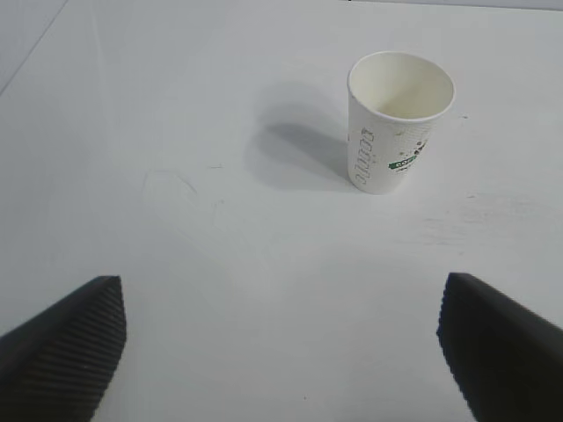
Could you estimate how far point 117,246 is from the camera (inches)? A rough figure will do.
I'd estimate 16 in.
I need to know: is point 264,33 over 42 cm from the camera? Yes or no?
Yes.
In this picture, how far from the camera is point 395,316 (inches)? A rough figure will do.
14 in from the camera.
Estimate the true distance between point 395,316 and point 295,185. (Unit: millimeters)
roughly 157 mm
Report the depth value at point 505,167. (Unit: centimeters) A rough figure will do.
47 cm from the camera.
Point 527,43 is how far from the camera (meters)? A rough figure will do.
Close to 0.60 m.
